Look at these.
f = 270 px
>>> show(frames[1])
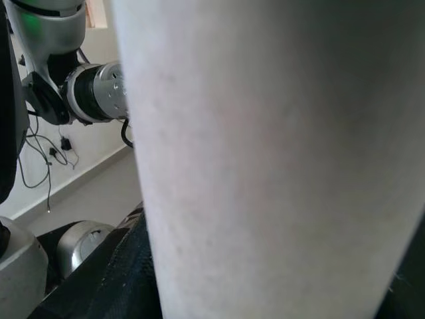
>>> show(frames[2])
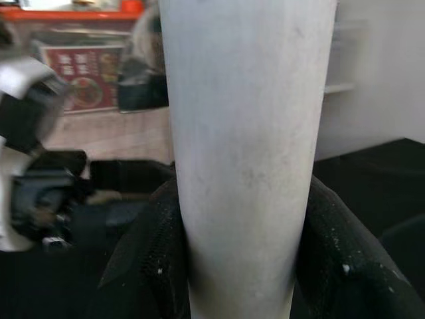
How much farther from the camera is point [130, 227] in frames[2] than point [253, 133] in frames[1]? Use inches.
0.9 inches.
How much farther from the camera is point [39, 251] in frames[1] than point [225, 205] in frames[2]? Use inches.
11.6 inches.
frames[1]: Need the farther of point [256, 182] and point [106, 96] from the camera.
Point [106, 96].
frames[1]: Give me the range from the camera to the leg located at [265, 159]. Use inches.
~1.9 inches.
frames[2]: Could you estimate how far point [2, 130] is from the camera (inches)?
~5.7 inches.
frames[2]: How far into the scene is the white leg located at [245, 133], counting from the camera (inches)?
~2.1 inches.
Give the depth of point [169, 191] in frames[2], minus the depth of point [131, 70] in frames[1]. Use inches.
1.1 inches.
